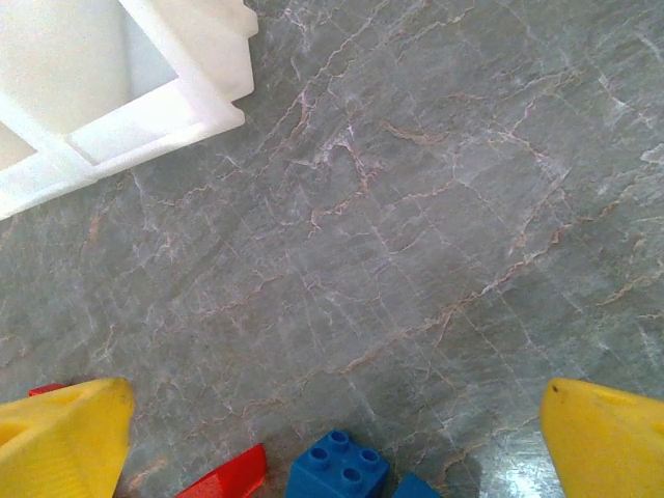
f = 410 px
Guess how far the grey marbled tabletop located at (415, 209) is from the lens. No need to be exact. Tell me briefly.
About 169 mm from the camera.

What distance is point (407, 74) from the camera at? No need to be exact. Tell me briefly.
About 169 mm from the camera.

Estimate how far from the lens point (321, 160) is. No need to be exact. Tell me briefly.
Maybe 191 mm.

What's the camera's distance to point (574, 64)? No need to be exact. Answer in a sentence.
That's 138 mm.

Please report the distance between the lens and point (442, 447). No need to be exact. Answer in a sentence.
It's 166 mm away.

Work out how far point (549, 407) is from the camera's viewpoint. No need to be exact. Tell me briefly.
Maybe 92 mm.

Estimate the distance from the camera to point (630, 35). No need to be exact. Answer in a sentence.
It's about 130 mm away.

